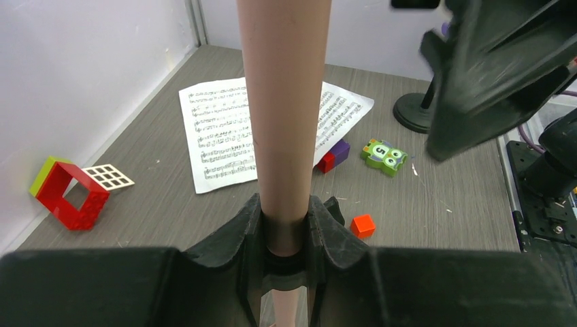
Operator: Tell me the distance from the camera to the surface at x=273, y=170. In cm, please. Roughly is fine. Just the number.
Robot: 10
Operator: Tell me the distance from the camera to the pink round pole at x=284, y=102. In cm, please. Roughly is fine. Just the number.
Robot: 7
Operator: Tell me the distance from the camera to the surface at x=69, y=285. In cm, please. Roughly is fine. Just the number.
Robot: 3
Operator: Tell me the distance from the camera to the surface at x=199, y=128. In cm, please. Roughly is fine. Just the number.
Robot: 58
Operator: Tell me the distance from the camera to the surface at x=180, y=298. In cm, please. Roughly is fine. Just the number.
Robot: 4
